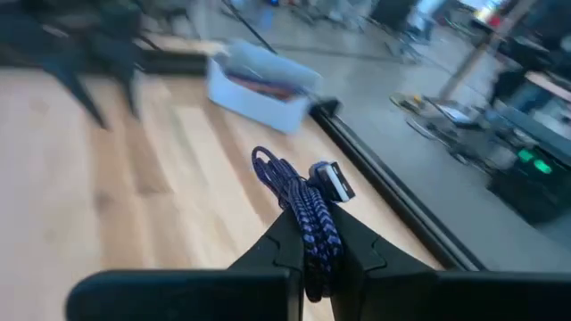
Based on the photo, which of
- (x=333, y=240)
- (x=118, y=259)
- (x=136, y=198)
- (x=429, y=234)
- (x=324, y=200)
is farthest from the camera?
(x=429, y=234)

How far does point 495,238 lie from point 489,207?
0.37 metres

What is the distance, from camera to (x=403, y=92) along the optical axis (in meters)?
3.75

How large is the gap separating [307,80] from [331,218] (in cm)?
54.6

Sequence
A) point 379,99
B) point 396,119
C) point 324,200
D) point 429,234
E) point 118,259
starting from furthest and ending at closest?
point 379,99, point 396,119, point 429,234, point 118,259, point 324,200

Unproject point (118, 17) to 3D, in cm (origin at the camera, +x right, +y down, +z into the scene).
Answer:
(-12.1, -10.5, 20.9)

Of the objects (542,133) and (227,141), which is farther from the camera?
(542,133)

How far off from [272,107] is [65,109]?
0.31m

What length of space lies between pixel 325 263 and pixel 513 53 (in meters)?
3.44

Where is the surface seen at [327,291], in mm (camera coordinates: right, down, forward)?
(12, 36, 81)

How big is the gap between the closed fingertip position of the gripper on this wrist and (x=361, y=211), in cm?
36.2

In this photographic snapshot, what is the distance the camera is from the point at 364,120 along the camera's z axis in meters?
2.80

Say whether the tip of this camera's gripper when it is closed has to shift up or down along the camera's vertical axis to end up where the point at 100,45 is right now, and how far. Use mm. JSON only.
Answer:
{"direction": "up", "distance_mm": 104}

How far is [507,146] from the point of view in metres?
2.69

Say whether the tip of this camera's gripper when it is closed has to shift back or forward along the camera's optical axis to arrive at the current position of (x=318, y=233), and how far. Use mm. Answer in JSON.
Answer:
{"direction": "back", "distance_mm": 29}

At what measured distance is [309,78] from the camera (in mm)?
597

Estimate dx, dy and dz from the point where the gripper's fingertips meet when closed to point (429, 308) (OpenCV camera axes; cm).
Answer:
(0.8, 0.1, -7.1)

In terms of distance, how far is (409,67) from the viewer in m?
4.78

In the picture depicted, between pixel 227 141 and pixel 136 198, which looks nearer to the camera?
pixel 136 198

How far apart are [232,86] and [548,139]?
279.3 centimetres

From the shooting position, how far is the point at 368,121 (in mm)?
2814

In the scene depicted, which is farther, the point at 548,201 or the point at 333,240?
the point at 548,201

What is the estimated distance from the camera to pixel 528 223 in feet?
7.61

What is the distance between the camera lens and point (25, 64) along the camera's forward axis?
1.466 feet

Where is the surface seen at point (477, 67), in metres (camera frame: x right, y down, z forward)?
(2.262, -1.121, 3.414)

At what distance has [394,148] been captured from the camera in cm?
257.3

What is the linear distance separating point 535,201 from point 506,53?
4.528 ft
